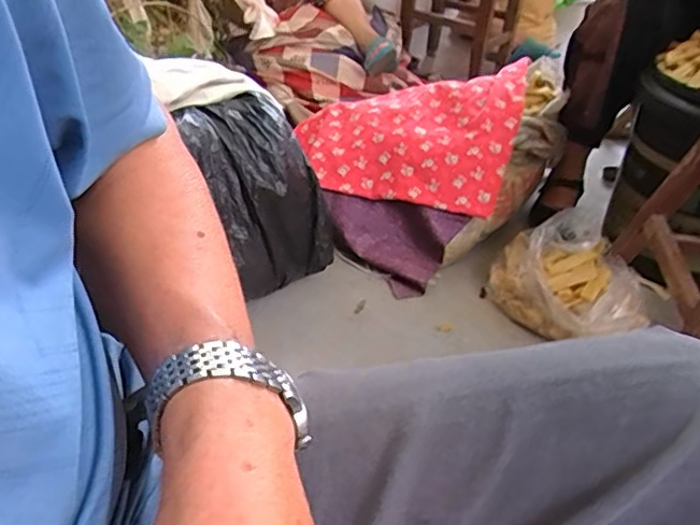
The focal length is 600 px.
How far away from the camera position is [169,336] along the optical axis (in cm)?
24.6

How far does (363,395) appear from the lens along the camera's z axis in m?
0.35

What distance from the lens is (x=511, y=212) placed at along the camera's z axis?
1237mm

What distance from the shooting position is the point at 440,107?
4.036 ft

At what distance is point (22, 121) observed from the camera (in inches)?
7.75

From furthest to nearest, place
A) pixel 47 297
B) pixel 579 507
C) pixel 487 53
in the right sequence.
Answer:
pixel 487 53
pixel 579 507
pixel 47 297

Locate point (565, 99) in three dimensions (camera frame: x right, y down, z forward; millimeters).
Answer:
(427, -325, 1234)

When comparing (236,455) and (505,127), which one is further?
(505,127)

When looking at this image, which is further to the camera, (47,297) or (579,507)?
(579,507)

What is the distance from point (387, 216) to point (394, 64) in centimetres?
72.1

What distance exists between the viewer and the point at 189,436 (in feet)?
0.70

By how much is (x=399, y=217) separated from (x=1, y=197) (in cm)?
99.7

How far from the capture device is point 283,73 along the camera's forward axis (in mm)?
1574

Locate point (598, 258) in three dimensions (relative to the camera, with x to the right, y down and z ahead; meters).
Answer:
(0.448, -0.007, 1.125)

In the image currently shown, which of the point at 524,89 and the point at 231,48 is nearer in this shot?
the point at 524,89

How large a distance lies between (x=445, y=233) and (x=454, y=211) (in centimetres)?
4.8

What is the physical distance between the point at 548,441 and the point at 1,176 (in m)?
0.28

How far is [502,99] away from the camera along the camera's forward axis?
119.8 cm

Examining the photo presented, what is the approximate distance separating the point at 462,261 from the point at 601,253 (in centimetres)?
24.8

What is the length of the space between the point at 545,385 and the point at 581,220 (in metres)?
0.91

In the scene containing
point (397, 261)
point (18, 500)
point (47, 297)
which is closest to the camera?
point (18, 500)

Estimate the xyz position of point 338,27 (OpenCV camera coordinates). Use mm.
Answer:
(-34, -646, 1662)

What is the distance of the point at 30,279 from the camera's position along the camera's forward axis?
0.726 ft
